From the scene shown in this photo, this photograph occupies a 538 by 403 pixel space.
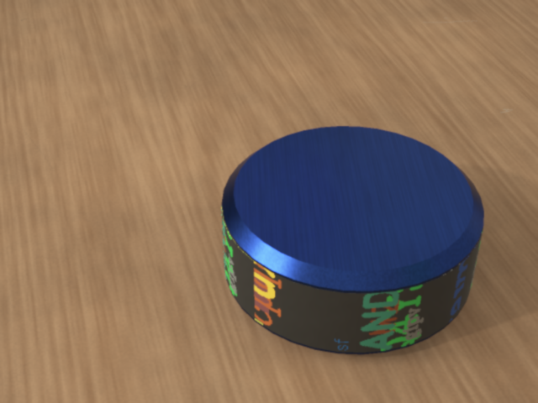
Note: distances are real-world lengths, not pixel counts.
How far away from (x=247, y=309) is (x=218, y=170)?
86mm

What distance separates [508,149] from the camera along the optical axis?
0.353 meters

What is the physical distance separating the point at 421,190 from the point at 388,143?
0.028m

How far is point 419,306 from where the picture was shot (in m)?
0.251

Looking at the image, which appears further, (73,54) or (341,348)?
(73,54)

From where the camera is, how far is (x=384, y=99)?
1.263 feet

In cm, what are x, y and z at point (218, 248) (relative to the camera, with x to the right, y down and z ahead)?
(-1.8, 1.7, 30.4)

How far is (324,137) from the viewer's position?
0.976ft

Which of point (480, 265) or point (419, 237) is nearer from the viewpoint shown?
point (419, 237)

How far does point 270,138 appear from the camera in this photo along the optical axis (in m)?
0.360

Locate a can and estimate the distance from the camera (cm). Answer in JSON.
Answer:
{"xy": [350, 238], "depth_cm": 25.4}

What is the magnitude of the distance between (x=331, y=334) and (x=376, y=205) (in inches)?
1.72

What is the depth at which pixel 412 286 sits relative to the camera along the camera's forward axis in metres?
0.244

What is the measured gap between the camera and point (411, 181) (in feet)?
0.907

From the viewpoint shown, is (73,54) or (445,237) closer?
(445,237)

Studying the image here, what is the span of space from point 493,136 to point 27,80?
0.216m

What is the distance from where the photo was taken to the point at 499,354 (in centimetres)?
26.4

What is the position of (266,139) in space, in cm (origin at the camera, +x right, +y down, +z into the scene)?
(-0.1, -2.6, 35.9)
